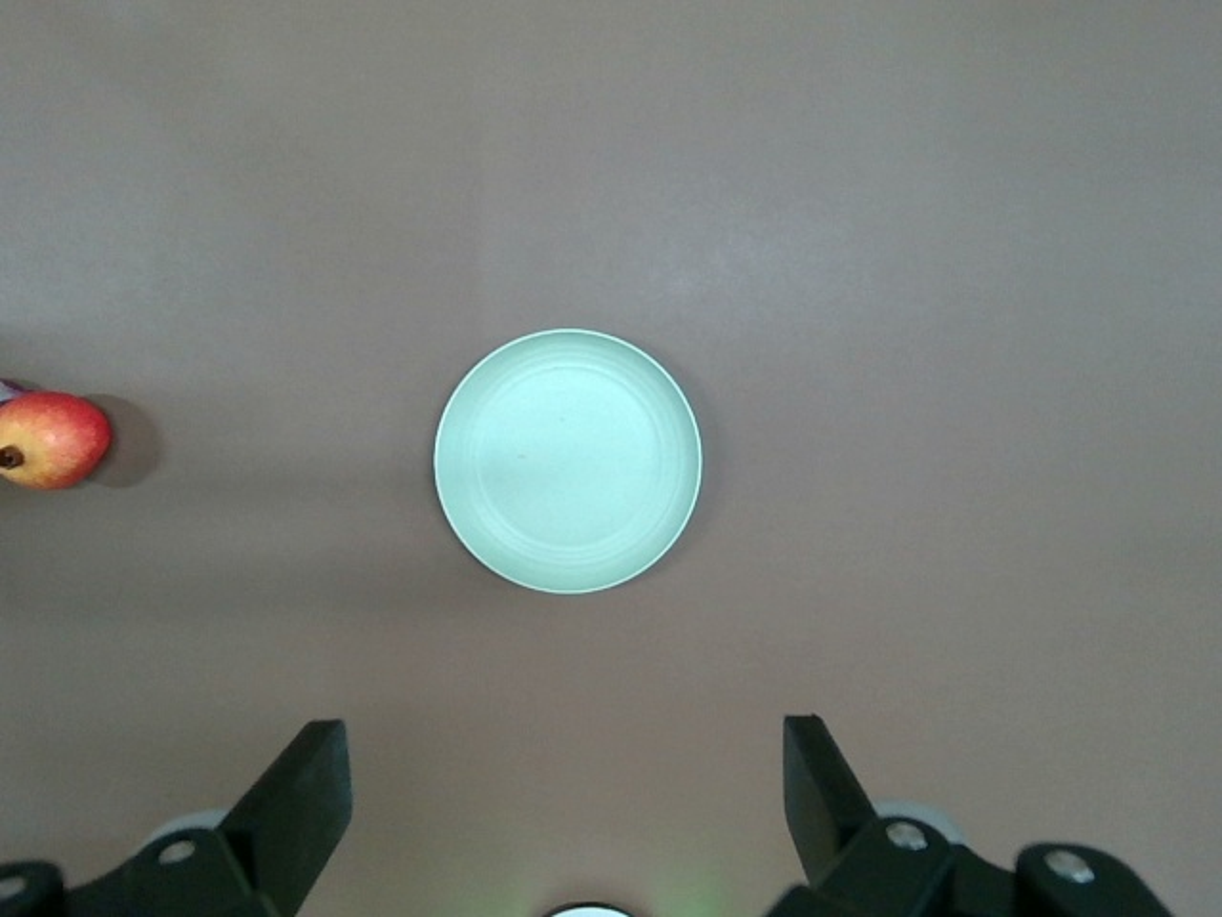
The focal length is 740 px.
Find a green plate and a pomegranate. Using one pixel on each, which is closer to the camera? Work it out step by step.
Green plate: pixel (568, 463), depth ~ 64.1 cm
Pomegranate: pixel (54, 442), depth ~ 57.5 cm
Compare the depths: 57.5 < 64.1
Answer: pomegranate
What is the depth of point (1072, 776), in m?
0.71
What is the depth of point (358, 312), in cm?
62.3
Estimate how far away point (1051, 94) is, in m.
0.61
